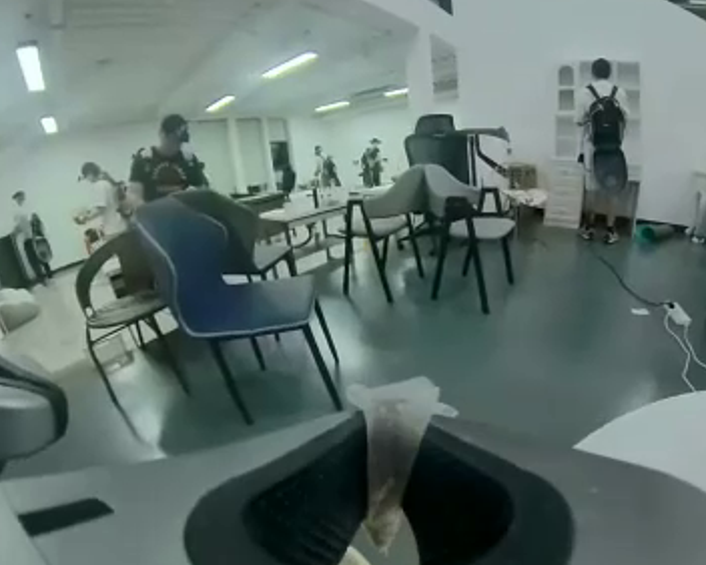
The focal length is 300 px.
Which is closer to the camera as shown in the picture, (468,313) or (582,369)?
(582,369)

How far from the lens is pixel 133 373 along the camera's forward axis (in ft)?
4.758

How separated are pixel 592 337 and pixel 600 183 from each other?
1.774m

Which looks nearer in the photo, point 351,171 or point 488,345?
point 488,345

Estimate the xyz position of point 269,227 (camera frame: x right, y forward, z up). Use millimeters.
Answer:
(-696, 2465, 451)

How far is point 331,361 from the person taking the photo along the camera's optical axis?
142.2cm

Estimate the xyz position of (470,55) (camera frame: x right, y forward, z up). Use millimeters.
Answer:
(1532, 3253, 3082)

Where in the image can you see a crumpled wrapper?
[394, 423]

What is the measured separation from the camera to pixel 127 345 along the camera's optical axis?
1.695 meters

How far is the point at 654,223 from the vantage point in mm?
2545

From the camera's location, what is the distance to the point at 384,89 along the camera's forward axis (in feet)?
15.833

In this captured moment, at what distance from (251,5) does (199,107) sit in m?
2.973

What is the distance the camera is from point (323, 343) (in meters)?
1.574

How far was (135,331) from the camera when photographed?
1808mm

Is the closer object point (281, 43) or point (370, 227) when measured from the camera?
point (370, 227)

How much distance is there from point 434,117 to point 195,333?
2.218 metres

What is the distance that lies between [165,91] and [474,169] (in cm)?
494.3

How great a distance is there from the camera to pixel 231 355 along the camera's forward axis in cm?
155.0
